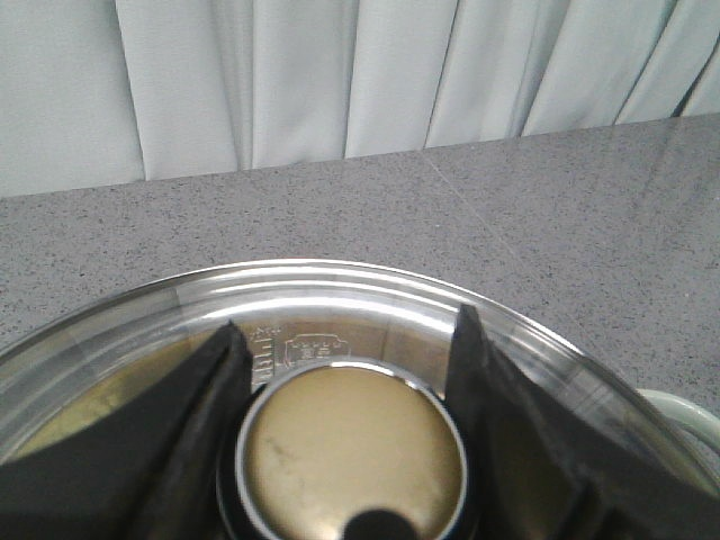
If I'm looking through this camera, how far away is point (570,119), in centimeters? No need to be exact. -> 65 centimeters, roughly.
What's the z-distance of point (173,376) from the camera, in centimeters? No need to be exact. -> Looks like 9 centimeters.
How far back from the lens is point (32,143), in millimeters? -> Its depth is about 429 millimeters.
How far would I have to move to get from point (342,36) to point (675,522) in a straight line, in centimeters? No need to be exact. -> Around 48 centimeters, point to point.
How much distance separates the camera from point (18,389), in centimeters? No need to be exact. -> Close to 15 centimeters.
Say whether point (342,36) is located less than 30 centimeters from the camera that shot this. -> no
